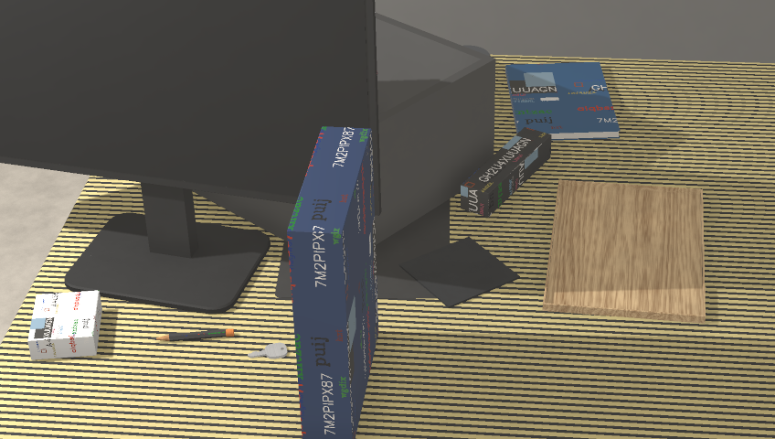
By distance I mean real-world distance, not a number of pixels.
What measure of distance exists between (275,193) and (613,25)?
2.609 feet

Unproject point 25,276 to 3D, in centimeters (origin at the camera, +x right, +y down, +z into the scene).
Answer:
(-79.9, 12.6, 327.9)

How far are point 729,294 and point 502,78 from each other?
0.600 meters

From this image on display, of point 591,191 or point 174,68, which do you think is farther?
point 591,191

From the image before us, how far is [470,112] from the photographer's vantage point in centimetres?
191.1

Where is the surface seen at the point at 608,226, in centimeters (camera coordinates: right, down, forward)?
(27.9, 0.9, 188.2)

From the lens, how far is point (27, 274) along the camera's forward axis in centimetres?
328.4

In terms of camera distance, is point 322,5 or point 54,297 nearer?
point 322,5

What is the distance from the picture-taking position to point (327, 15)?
5.182 feet

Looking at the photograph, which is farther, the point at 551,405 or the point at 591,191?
the point at 591,191

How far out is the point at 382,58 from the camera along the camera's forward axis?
2.043m

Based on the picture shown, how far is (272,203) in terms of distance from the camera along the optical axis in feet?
6.104

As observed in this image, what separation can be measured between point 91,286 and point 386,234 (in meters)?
0.369

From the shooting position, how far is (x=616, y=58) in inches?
89.29

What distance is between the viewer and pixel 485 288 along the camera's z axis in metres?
1.777

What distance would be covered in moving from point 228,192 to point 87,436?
1.112 ft

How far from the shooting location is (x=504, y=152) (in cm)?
197.3
